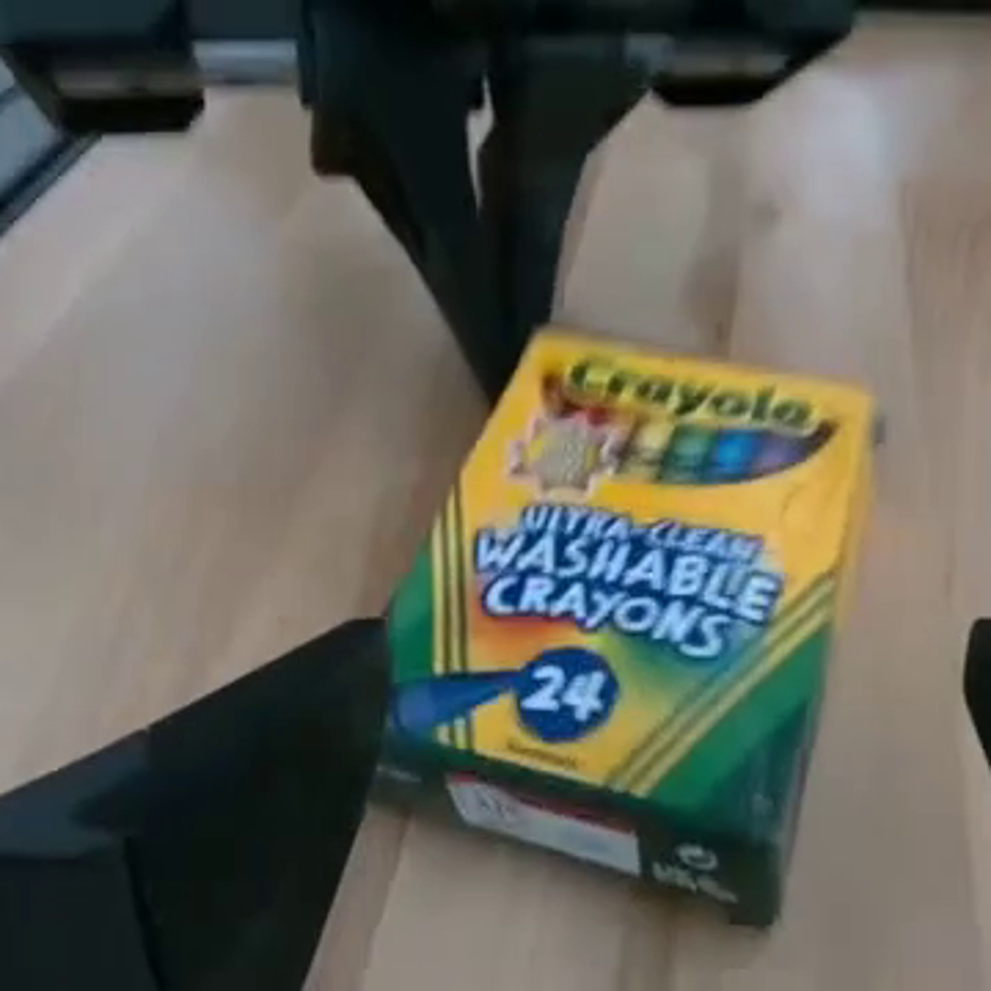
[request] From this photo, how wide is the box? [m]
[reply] 0.072
